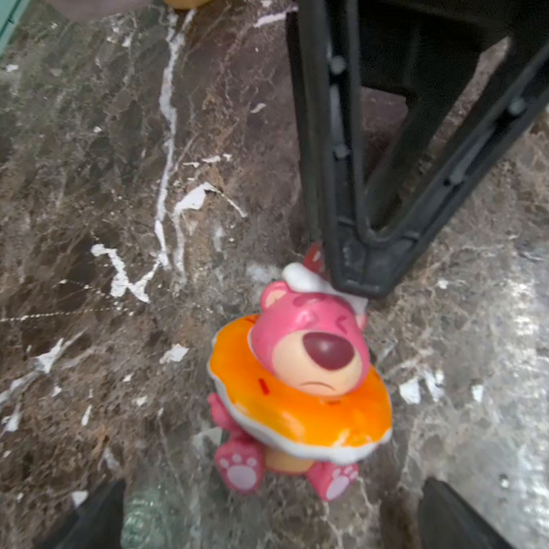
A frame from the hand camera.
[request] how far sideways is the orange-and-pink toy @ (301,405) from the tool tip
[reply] My estimate is 0.7 cm to the right.
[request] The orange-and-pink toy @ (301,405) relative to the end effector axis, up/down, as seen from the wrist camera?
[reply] Just 2.6 cm up.
